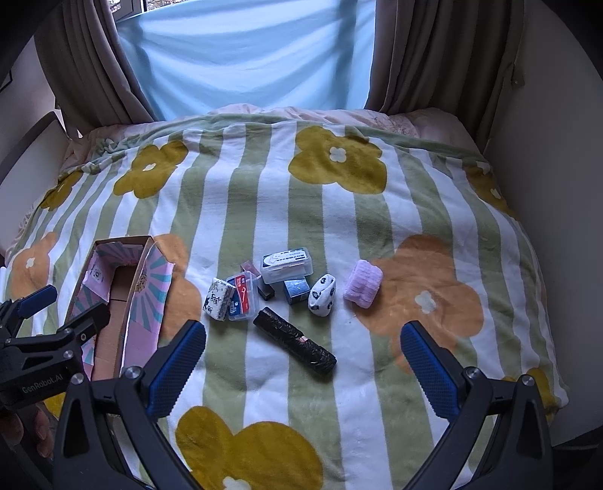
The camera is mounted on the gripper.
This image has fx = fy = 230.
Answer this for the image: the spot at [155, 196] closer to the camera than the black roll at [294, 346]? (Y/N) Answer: N
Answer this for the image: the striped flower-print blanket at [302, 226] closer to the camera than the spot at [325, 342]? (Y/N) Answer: N
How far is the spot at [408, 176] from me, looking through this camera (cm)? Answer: About 49 cm
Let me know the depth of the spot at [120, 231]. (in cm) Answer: About 45 cm
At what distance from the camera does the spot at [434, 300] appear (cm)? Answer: About 38 cm
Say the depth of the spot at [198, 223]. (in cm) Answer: About 48 cm
